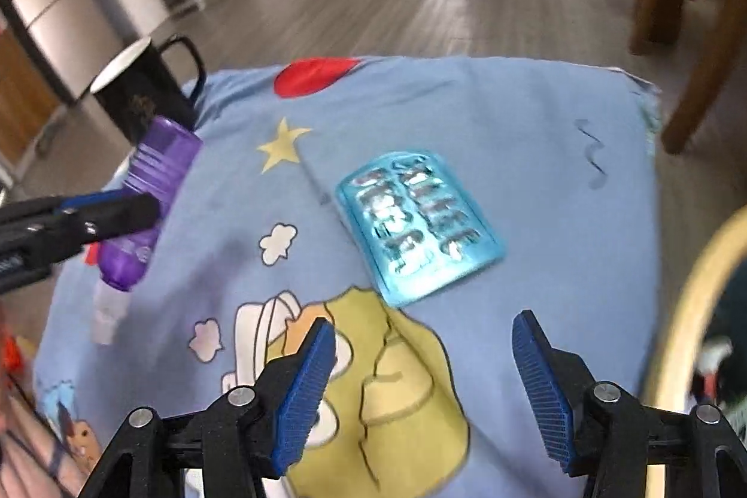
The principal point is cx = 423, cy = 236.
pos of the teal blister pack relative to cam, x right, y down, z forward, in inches [-0.2, -0.1, 7.8]
